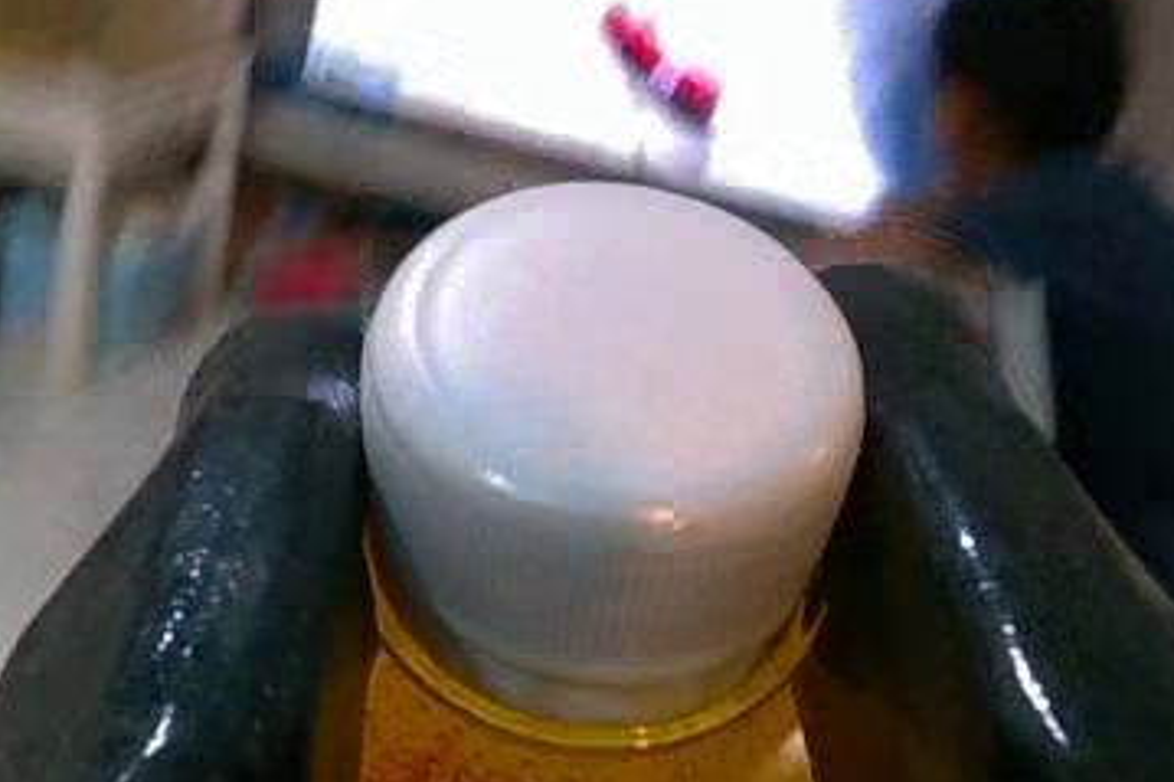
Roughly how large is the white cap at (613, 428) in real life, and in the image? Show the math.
Physical span ≈ 3.1 cm
Endpoints: (613, 188), (613, 718)
Apparent span = 718 − 188 = 530 px
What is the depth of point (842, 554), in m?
0.07
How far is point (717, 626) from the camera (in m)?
0.07
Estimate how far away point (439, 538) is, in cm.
6.8
